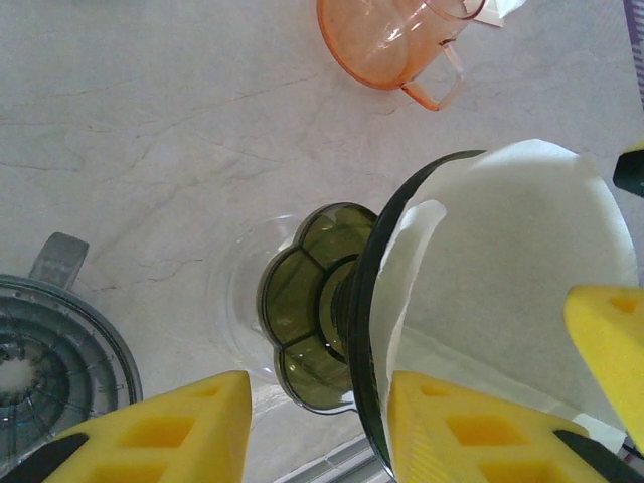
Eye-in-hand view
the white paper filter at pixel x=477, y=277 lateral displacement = Right: 5.6 centimetres
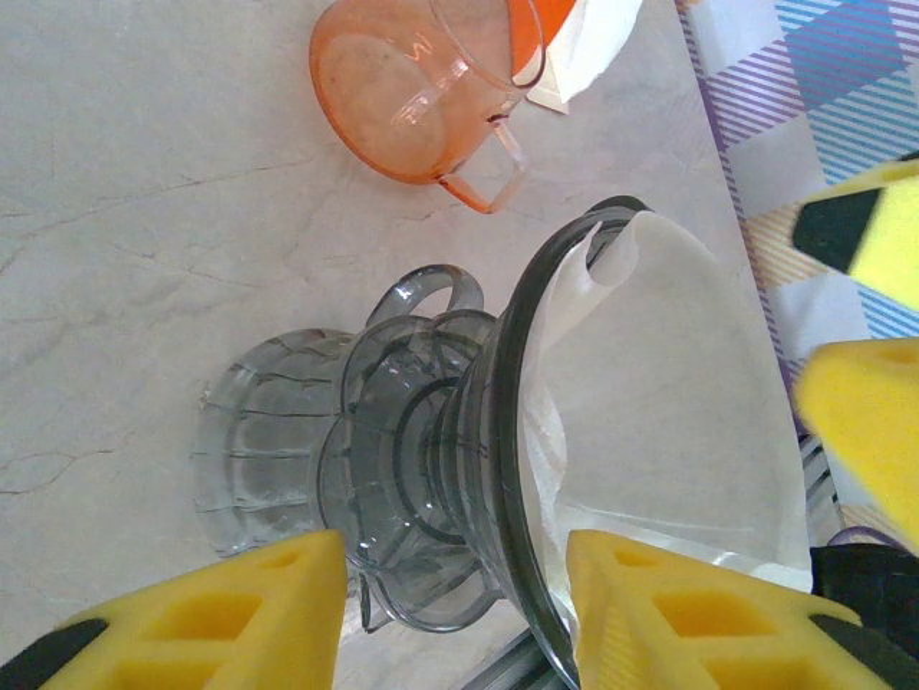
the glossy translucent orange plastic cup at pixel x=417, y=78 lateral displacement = Left: 2.0 centimetres
